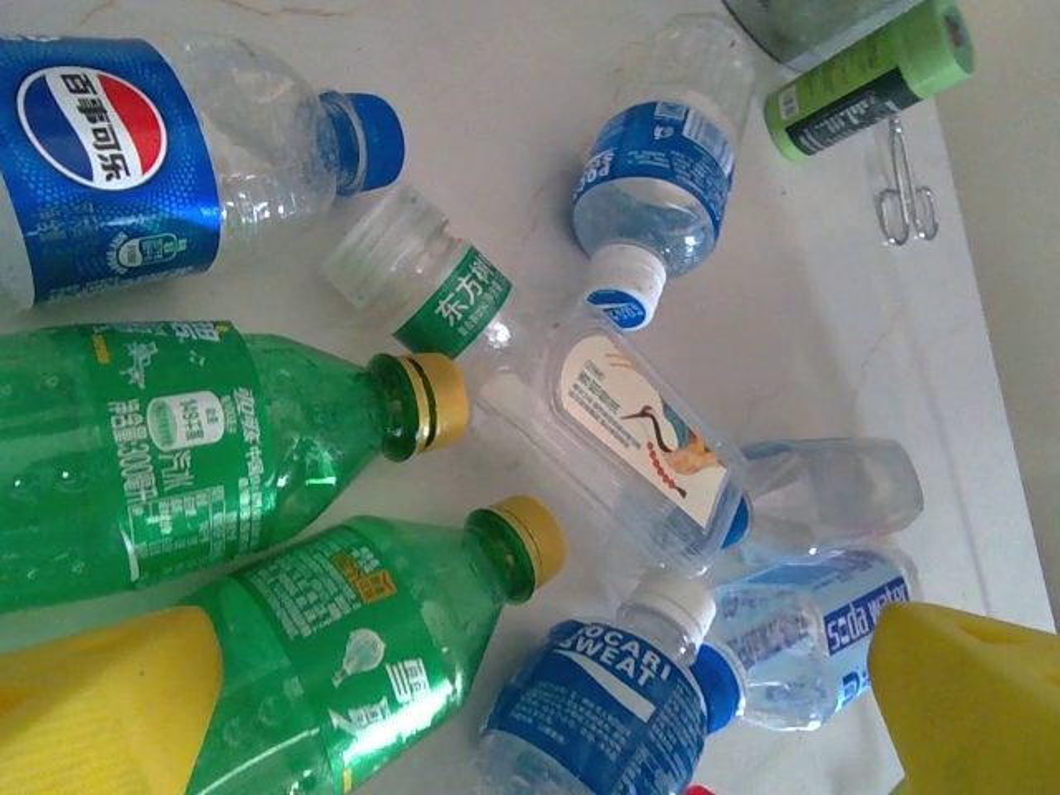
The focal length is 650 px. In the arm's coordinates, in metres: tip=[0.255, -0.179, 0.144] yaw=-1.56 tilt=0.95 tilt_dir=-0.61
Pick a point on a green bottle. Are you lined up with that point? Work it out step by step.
Green bottle: pixel (363, 646)
Spot straight below the gripper: (346, 618)
Offset right in the picture ≈ 0.004 m
Offset up in the picture ≈ -0.006 m
Picture right, in the arm's axes = (cos(yaw), sin(yaw)) = (cos(-1.56), sin(-1.56)) = (0.011, -1.000)
Picture up, in the arm's axes = (-sin(yaw), cos(yaw)) = (1.000, 0.011)
Move = offset right × picture right + offset up × picture up = 0.004 × (0.011, -1.000) + (-0.006) × (1.000, 0.011) = (-0.006, -0.004) m
Target = tip + move = (0.255, -0.179) + (-0.006, -0.004) = (0.249, -0.183) m
Distance to move = √((-0.006)² + (-0.004)²) = 0.007 m
Lined up (within 0.02 m)? 0.007 < 0.02, so yes
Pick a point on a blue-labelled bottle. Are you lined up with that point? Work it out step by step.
Blue-labelled bottle: pixel (638, 706)
Spot straight below the gripper: (346, 618)
Offset right in the picture ≈ 0.092 m
Offset up in the picture ≈ -0.029 m
Picture right, in the arm's axes = (cos(yaw), sin(yaw)) = (cos(-1.56), sin(-1.56)) = (0.011, -1.000)
Picture up, in the arm's axes = (-sin(yaw), cos(yaw)) = (1.000, 0.011)
Move = offset right × picture right + offset up × picture up = 0.092 × (0.011, -1.000) + (-0.029) × (1.000, 0.011) = (-0.028, -0.092) m
Target = tip + move = (0.255, -0.179) + (-0.028, -0.092) = (0.227, -0.271) m
Distance to move = √((-0.028)² + (-0.092)²) = 0.096 m
Lined up (within 0.02 m)? 0.096 ≥ 0.02, so no
